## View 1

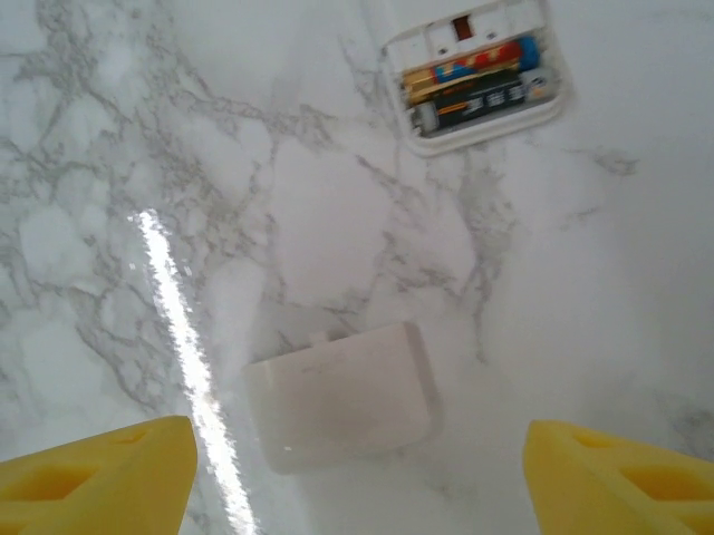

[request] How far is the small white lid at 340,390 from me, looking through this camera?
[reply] 0.143 metres.
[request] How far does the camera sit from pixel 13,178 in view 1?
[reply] 0.160 metres.
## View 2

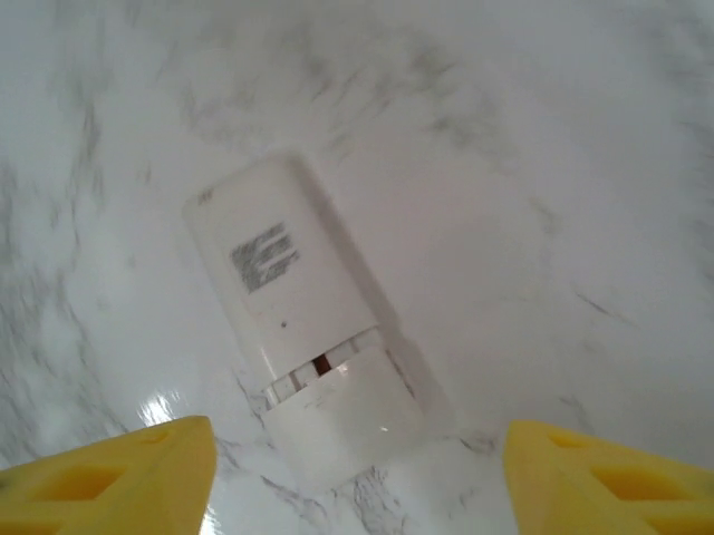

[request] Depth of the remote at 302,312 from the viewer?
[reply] 0.171 metres.
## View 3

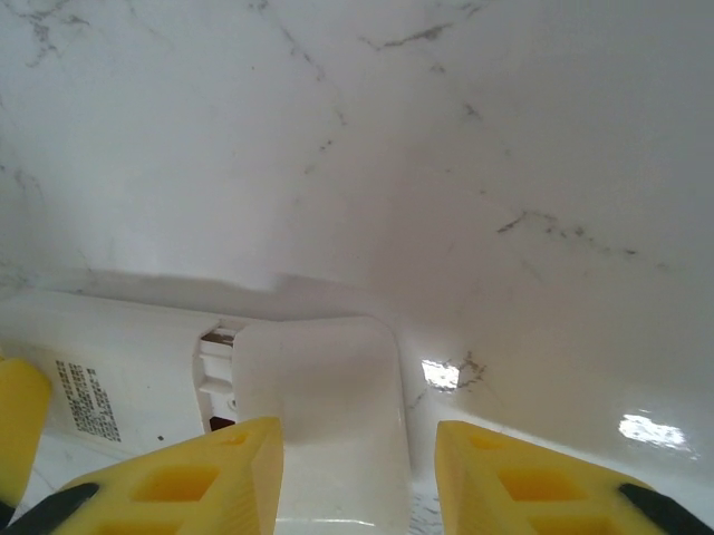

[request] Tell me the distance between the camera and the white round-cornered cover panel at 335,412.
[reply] 0.101 metres.
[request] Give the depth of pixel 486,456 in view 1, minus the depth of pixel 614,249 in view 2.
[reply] -0.041 metres.
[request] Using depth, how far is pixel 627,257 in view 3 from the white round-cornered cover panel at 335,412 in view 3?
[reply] 0.068 metres.
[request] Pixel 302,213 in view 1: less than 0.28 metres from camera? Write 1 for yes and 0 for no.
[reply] 1
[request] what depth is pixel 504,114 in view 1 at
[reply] 0.139 metres.
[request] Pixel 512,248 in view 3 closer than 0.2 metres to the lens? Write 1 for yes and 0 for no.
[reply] 1
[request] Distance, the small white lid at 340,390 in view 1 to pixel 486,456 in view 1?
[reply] 0.050 metres.
